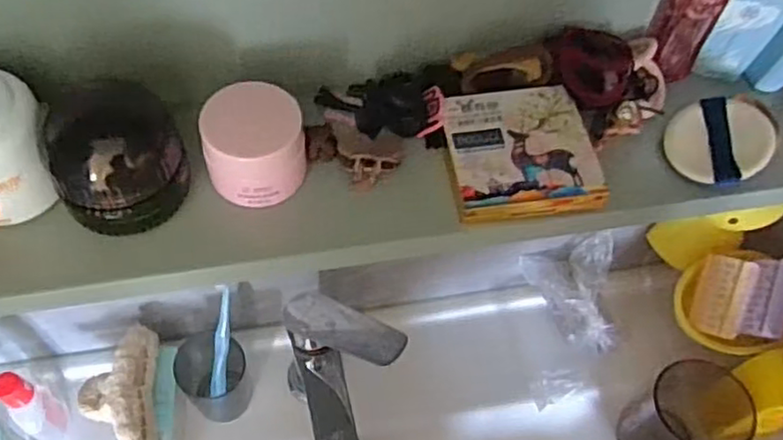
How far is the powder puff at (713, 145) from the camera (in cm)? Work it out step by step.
Edges: (661, 142), (777, 142)
Real size ≈ 6.3 cm
Size in pixels = 777 - 661 = 116 px
Focal length ≈ 660 px
Distance from the camera = focal length × real size / size in pixels = 660 × 6.3 / 116 = 35.8 cm
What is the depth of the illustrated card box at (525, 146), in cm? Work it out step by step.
Edges: (449, 165), (594, 149)
Real size ≈ 7.8 cm
Size in pixels = √((594 - 449)² + (165 - 149)²) = 146 px
Distance from the camera = focal length × real size / size in pixels = 660 × 7.8 / 146 = 35.3 cm
